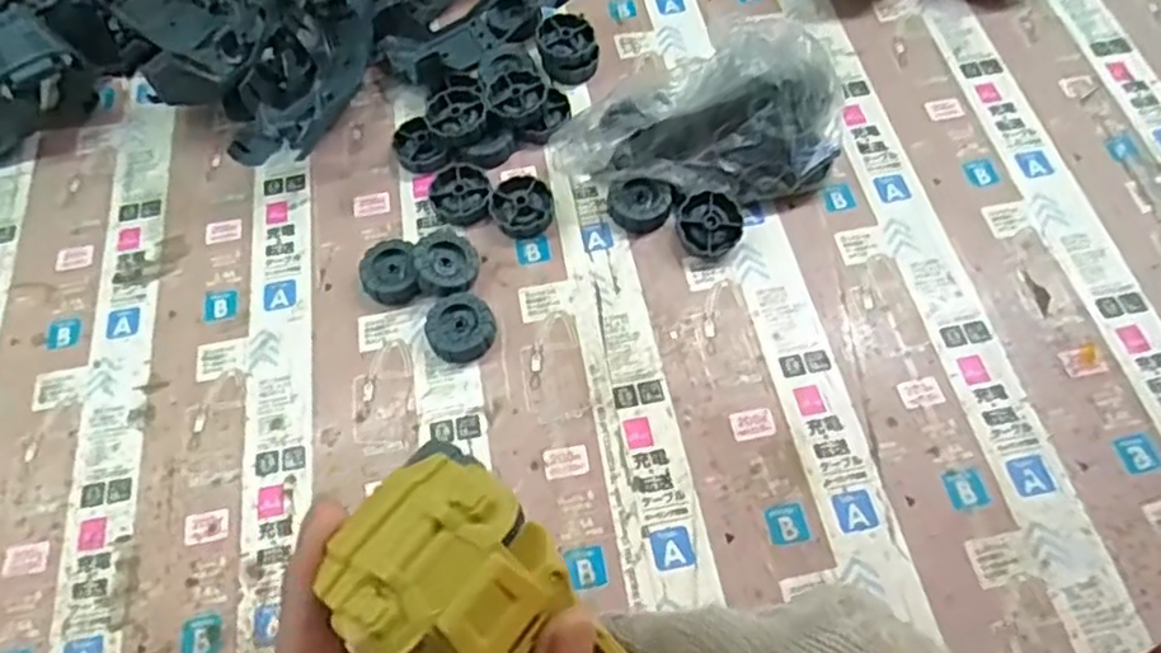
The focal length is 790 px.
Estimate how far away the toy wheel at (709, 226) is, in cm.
46.9
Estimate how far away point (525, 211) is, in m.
0.48
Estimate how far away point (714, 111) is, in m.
0.44
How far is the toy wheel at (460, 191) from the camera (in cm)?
49.2
